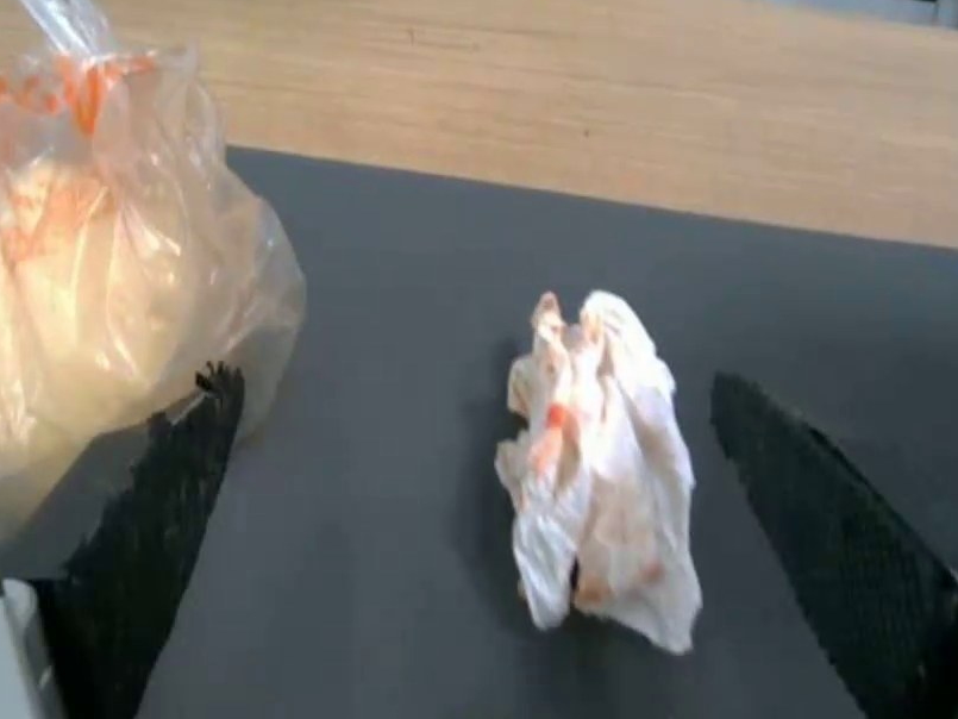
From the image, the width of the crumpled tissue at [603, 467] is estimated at 4.4 cm.
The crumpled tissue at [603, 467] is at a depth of 12.0 cm.
